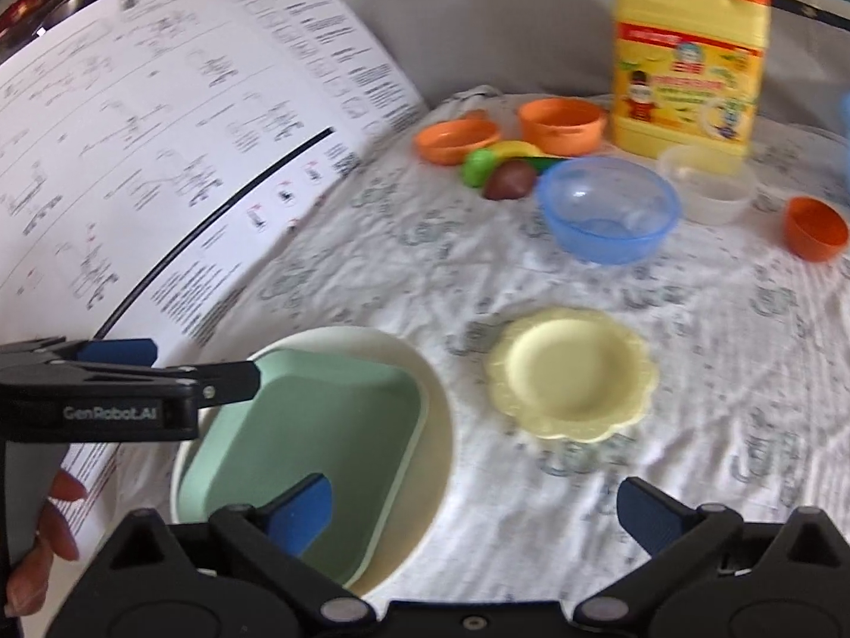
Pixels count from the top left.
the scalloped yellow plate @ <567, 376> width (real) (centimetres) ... 10
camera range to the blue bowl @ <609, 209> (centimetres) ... 34
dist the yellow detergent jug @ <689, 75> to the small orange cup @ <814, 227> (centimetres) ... 18
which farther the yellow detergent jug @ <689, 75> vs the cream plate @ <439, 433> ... yellow detergent jug
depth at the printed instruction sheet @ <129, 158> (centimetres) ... 32
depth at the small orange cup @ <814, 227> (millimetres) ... 291
